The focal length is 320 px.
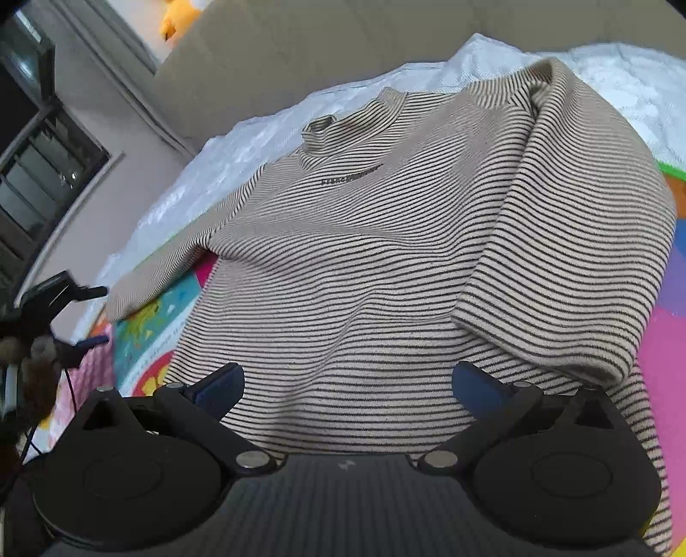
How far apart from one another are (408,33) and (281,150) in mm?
264

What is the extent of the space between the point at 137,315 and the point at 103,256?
1330mm

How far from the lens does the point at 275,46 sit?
1.530ft

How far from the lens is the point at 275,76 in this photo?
1.750 feet

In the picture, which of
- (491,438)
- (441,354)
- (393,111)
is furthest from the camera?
(393,111)

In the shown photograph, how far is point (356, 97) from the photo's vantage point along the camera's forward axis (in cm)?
42.1

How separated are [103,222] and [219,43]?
1.226 meters

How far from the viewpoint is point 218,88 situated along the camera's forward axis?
624mm

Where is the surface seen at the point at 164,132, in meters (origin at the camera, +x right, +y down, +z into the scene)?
(-0.949, -0.810, 1.310)

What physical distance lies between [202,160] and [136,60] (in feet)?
3.818

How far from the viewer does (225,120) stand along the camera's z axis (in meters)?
0.718

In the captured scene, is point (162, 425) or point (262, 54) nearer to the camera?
point (162, 425)

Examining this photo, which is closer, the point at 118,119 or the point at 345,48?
the point at 345,48

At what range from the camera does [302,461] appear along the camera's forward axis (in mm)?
56

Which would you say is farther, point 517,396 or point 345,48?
point 345,48

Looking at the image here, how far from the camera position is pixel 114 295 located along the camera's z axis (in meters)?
0.405

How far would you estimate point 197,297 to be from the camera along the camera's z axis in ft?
0.993

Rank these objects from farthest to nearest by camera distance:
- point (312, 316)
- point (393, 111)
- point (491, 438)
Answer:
1. point (393, 111)
2. point (312, 316)
3. point (491, 438)

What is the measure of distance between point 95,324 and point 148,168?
4.154 ft

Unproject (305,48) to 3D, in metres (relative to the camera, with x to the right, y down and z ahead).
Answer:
(-0.079, -0.430, 0.450)

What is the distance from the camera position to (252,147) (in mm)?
524

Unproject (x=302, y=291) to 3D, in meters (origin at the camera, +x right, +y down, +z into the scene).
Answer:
(-0.030, 0.001, 0.204)

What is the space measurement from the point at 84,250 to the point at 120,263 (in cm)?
97.8
